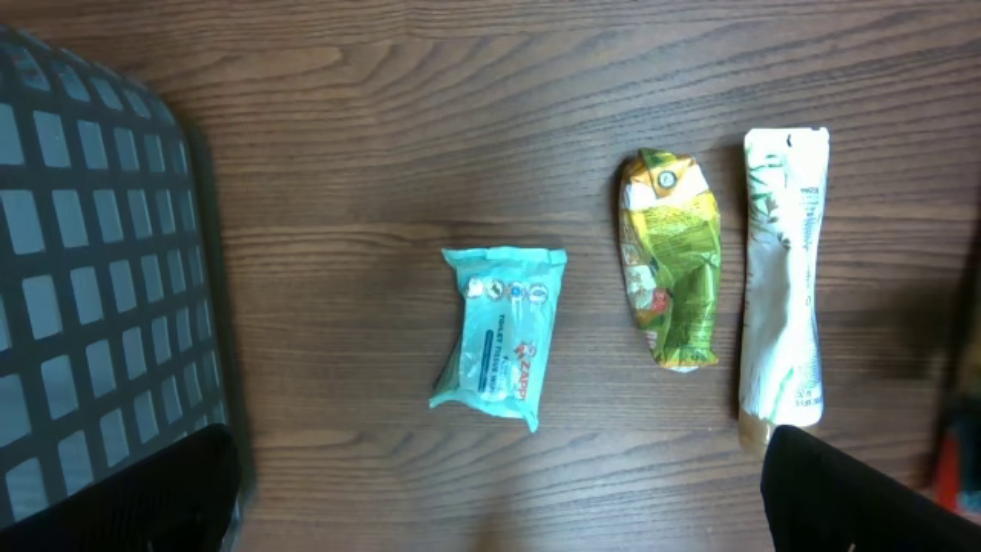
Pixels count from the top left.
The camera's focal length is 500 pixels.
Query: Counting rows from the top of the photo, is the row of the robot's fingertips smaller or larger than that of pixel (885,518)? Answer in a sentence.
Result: The row number is smaller for the robot's fingertips.
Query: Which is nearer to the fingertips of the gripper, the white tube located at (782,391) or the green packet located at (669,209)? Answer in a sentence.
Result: Closest is the green packet.
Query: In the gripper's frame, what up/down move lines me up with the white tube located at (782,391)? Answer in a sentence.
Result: The gripper's vertical error to the white tube located at (782,391), expressed in its own frame, is 12.8 cm down.
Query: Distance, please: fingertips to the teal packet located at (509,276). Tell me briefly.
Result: 24.8 cm in a straight line.
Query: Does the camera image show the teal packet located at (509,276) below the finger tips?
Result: No.
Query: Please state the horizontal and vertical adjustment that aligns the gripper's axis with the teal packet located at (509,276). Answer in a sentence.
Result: The sideways and vertical offset from the gripper's axis to the teal packet located at (509,276) is 1.2 cm to the right and 7.7 cm down.
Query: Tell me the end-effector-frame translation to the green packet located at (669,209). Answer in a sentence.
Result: It's 10.4 cm to the right, 2.0 cm down and 21.0 cm forward in the gripper's frame.
